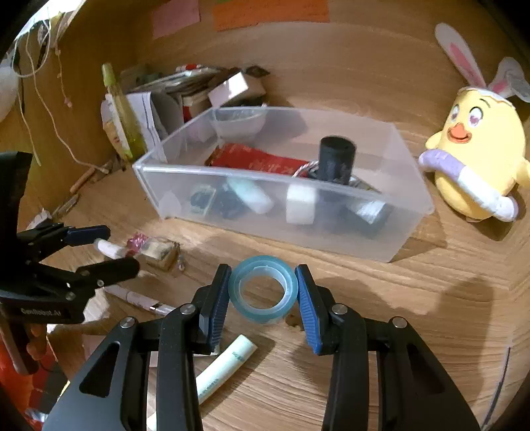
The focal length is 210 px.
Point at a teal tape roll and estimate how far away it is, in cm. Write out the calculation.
Pixel: (258, 265)
Opposite edges: (239, 312), (287, 264)
Size in the image = sqrt((287 - 239)**2 + (312 - 264)**2) = 68 px
Actual size ~ 3.8 cm
Depth = focal length * actual size / size in the image = 210 * 3.8 / 68 = 11.7 cm
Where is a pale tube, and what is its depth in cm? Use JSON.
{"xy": [240, 350], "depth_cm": 11.3}
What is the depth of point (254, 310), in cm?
10.3
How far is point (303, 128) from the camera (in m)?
0.249
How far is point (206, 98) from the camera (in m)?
0.300
